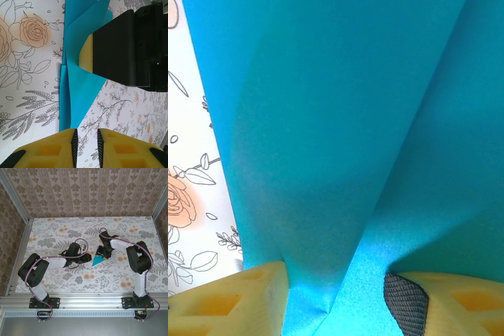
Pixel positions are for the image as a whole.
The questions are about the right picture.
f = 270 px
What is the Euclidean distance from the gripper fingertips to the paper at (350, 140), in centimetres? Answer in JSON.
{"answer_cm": 4.8}
